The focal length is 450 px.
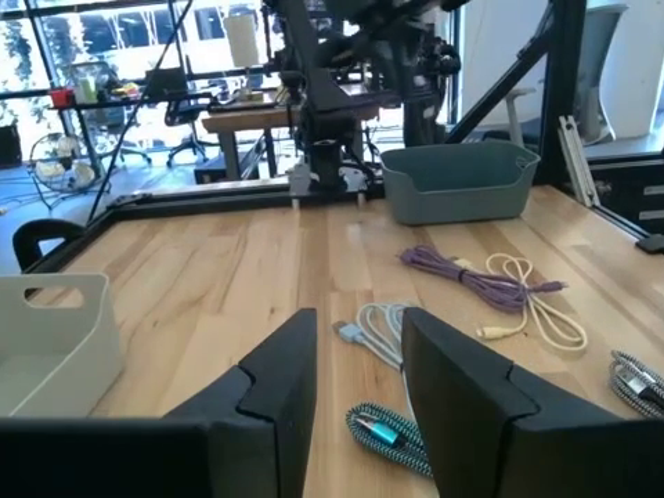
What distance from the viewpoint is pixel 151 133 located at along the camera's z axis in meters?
4.67

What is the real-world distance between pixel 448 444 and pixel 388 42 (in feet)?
1.69

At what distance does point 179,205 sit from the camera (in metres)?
0.76

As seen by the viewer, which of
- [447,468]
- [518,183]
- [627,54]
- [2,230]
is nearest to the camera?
[447,468]

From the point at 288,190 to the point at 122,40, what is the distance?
4.38 metres

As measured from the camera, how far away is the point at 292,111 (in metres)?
0.70

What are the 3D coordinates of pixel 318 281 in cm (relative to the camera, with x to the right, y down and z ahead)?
(-1.5, 3.6, 50.0)

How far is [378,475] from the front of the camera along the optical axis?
268 millimetres

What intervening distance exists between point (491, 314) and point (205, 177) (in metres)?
2.55

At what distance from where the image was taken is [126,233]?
0.70 metres

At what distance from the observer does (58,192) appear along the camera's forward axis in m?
4.29

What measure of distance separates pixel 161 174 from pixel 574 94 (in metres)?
3.98

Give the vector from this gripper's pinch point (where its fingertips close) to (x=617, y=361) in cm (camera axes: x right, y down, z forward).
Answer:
(19.4, 5.9, 20.8)

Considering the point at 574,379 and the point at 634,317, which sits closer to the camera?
the point at 574,379

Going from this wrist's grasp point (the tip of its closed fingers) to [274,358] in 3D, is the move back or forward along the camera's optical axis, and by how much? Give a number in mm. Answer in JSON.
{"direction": "back", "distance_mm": 33}

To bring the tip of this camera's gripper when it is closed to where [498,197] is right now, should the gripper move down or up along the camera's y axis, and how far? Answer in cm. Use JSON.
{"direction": "up", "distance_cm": 8.9}

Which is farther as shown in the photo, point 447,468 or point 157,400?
point 157,400

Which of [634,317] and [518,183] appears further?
[518,183]

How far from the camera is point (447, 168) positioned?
0.70 meters

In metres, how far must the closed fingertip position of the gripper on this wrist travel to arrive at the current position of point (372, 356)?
0.27

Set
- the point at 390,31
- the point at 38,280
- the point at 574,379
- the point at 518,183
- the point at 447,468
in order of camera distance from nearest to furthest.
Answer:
the point at 447,468
the point at 574,379
the point at 38,280
the point at 390,31
the point at 518,183

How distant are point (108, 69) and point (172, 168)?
1071 millimetres

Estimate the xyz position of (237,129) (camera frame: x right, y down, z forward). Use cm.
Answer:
(-42.4, -53.4, 199.3)

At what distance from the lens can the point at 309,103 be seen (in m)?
0.66

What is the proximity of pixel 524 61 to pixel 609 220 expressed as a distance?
0.26m

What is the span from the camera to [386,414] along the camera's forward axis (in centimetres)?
28.8

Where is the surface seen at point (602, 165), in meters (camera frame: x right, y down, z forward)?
(0.440, -0.136, 0.736)
